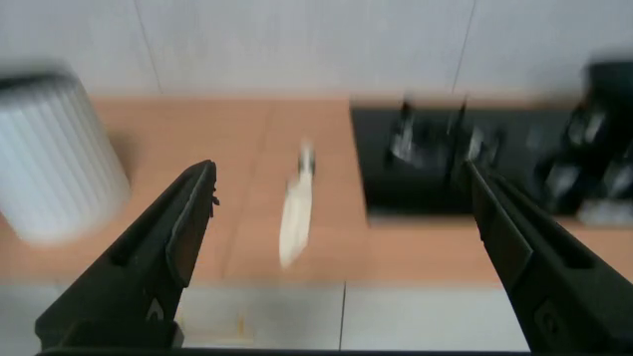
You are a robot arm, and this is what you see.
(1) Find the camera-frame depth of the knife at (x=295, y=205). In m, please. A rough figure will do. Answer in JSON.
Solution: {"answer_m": 0.47}
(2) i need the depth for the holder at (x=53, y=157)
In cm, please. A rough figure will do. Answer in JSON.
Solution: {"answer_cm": 39}
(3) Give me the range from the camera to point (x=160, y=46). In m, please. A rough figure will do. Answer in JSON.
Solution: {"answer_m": 0.79}
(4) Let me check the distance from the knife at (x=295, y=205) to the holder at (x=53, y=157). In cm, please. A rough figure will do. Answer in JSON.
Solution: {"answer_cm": 31}
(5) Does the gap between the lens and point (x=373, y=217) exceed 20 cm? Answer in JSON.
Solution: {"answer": true}
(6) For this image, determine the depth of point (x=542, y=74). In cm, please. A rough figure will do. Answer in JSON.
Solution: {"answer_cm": 86}
